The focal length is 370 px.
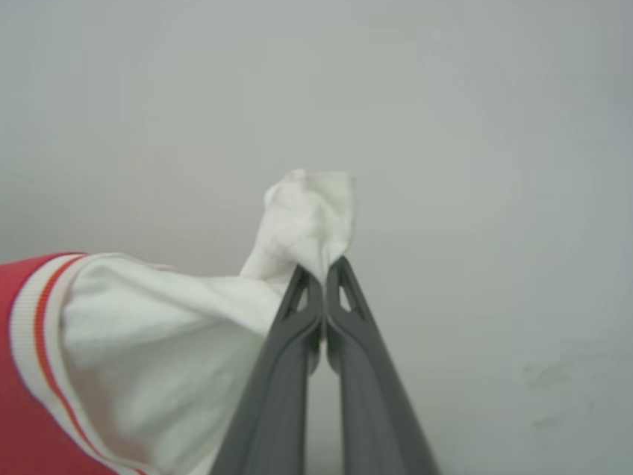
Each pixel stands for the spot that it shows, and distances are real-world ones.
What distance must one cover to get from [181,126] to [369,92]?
0.195 metres

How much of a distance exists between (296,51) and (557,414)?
0.594 m

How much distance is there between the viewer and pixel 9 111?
1.225ft

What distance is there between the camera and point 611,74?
34.4 centimetres

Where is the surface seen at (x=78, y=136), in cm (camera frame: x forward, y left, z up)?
(38.3, 25.2, 10.7)

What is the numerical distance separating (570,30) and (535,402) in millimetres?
466

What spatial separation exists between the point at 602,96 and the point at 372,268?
293 mm

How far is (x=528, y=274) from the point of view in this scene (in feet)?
1.416

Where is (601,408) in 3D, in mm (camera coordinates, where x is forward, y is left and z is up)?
(508, -415, -249)

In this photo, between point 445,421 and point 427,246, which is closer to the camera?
point 427,246

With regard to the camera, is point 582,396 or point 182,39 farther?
point 582,396

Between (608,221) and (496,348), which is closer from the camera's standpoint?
(608,221)

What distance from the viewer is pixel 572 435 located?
52.6cm

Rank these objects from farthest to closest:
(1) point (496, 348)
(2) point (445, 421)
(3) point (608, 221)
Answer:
(2) point (445, 421) > (1) point (496, 348) > (3) point (608, 221)

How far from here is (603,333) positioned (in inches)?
18.15

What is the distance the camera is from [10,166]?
1.291 ft

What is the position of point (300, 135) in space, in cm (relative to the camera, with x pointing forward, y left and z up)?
(38.1, 1.7, 10.6)

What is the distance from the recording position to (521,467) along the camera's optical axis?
1.809 ft

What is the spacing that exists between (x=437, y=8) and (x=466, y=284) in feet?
0.972

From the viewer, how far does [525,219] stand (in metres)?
0.409

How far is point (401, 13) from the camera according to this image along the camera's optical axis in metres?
0.343

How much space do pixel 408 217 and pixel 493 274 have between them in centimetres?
12.9

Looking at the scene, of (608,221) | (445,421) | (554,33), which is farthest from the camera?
(445,421)
